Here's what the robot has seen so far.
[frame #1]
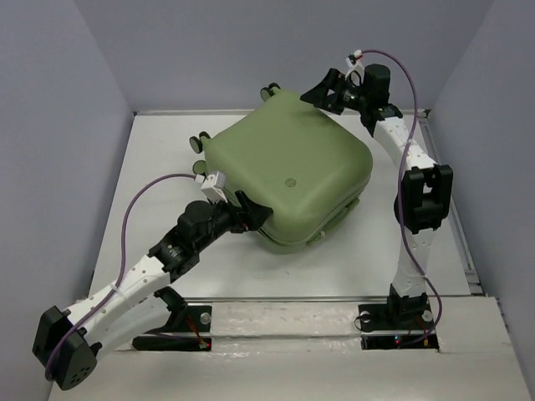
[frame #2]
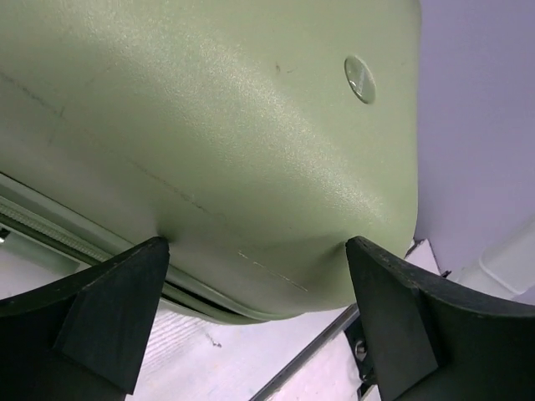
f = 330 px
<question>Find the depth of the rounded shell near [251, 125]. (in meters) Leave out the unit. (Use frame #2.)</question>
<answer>0.121</answer>
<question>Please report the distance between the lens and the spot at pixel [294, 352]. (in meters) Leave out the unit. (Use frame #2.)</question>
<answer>0.402</answer>
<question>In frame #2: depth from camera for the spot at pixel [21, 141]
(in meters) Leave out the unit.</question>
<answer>0.117</answer>
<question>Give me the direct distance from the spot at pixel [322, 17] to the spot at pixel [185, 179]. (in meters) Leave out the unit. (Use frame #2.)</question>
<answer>0.113</answer>
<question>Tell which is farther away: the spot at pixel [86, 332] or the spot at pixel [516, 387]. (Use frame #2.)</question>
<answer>spot at pixel [86, 332]</answer>
